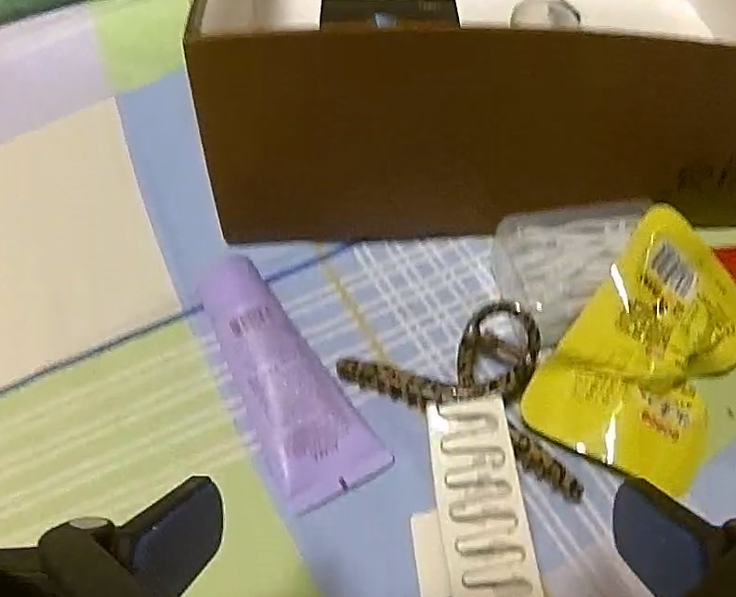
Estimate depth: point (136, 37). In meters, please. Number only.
0.443
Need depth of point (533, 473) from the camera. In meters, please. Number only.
0.266
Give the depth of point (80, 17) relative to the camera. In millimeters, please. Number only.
463
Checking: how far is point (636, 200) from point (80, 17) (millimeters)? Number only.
414
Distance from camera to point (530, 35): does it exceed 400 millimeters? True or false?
false
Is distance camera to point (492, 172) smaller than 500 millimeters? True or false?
true
